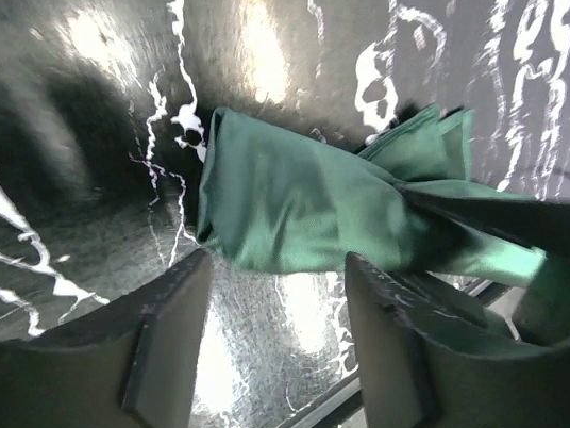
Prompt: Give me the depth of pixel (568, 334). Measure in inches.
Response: 5.4 in

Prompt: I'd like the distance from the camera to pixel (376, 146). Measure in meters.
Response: 0.205 m

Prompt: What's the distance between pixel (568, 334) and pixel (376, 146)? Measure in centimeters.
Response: 11.1 cm

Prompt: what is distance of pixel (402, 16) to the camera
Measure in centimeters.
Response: 18.5 cm

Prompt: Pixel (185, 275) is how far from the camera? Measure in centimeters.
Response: 11.4 cm

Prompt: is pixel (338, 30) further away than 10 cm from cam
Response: Yes

